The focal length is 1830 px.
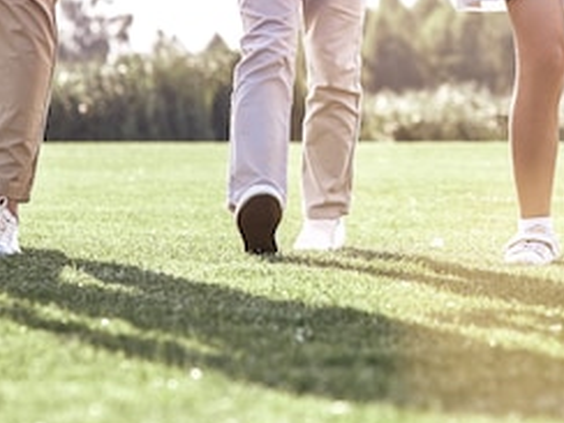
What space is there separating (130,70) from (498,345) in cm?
2516

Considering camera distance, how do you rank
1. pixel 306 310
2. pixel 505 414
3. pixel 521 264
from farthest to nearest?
1. pixel 521 264
2. pixel 306 310
3. pixel 505 414

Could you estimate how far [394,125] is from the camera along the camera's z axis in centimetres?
2977

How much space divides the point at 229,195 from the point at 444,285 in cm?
126

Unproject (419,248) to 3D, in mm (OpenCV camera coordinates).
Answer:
(463, 126, 6169)

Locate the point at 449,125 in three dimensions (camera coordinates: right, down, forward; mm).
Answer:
(2712, -1384, 29563)

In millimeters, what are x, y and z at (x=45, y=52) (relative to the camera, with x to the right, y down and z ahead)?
(-687, -465, 5393)

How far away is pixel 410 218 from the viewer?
817 cm

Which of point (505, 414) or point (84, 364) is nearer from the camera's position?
point (505, 414)

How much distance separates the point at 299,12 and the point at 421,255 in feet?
3.13

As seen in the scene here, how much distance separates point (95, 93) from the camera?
2790cm

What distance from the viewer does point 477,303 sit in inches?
163

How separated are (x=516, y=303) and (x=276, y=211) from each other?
63.2 inches

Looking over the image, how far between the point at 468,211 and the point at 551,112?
3355 millimetres

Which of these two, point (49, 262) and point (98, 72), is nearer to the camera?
point (49, 262)

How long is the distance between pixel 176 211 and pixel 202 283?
404 centimetres

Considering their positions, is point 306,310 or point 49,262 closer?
point 306,310

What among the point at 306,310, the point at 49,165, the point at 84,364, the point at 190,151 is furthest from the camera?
the point at 190,151

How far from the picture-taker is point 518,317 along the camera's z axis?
12.7 feet

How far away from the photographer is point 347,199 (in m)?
6.25

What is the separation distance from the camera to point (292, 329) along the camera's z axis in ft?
11.8

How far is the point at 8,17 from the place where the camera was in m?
5.30

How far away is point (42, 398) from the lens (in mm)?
2701
